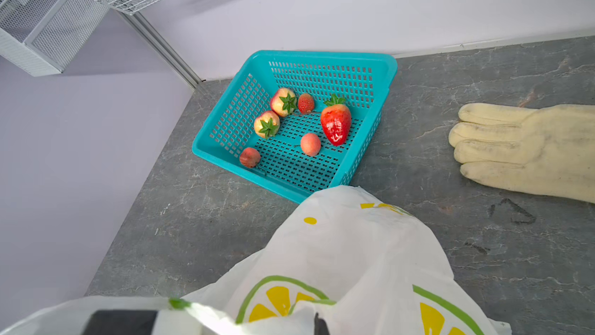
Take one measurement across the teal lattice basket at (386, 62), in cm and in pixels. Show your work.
True span ≈ 26.3 cm
Edges: (260, 186), (325, 52)
Span in the image = √((325 - 260)² + (186 - 52)²) = 149 px
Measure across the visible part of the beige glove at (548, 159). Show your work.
True span ≈ 12.7 cm
Edges: (547, 195), (550, 106)
Span in the image = √((550 - 547)² + (195 - 106)²) = 89 px
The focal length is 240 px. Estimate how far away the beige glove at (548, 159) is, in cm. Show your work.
Depth = focal length · true span / span in the image = 240 · 12.7 / 89 = 34.2 cm
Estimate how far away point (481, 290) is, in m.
0.303
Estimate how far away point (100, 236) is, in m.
0.654
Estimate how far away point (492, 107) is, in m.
0.376
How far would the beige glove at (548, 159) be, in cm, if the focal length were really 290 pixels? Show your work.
Depth = focal length · true span / span in the image = 290 · 12.7 / 89 = 41.4 cm
